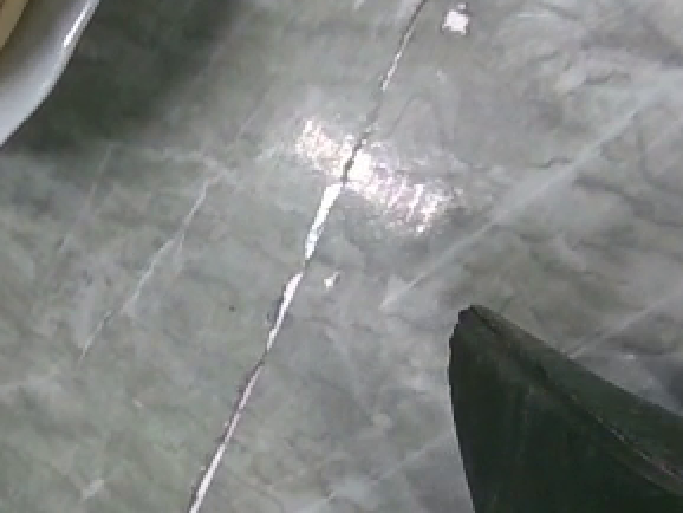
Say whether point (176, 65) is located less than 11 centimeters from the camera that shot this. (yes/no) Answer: No
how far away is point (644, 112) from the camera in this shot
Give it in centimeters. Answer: 16.6 centimeters
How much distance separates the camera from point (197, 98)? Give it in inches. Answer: 8.7 inches
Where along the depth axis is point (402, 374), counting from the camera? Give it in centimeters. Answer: 19.9 centimeters
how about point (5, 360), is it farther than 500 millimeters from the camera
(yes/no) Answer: No
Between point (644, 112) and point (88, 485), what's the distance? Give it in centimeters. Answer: 17.8 centimeters
